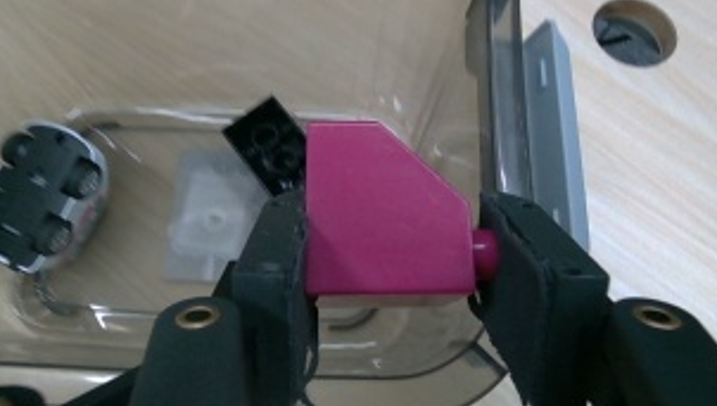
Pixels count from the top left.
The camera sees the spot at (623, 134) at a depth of 28.3 centimeters.
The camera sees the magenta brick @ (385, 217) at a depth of 9.2 centimeters.
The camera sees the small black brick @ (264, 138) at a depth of 25.7 centimeters.
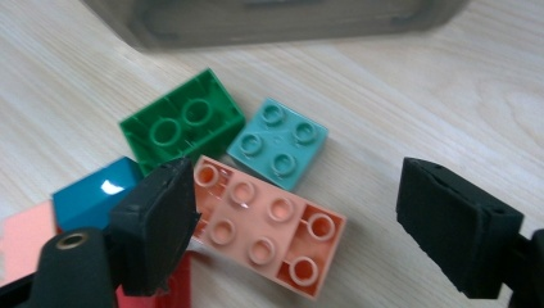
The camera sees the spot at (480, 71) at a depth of 14.0 centimeters.
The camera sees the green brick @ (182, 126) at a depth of 12.6 centimeters.
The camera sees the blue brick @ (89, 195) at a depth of 10.4 centimeters.
